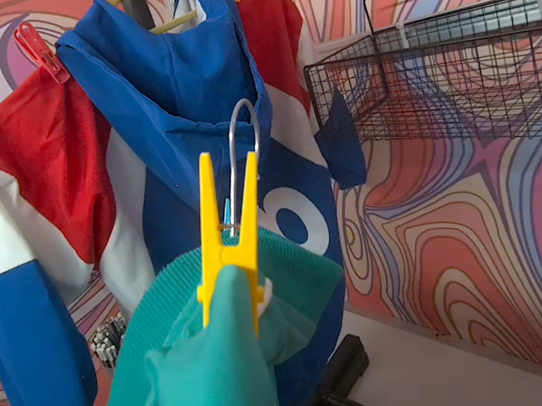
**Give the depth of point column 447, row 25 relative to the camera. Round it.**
52 centimeters

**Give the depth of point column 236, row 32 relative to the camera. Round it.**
39 centimeters

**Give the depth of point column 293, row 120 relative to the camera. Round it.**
51 centimeters

